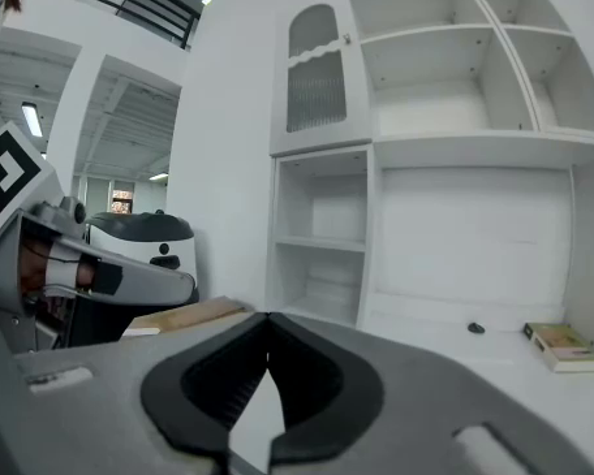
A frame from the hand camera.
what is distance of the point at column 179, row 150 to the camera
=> 133.6 centimeters
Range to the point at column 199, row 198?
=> 115.9 centimeters
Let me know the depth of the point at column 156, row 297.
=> 11.3 centimeters
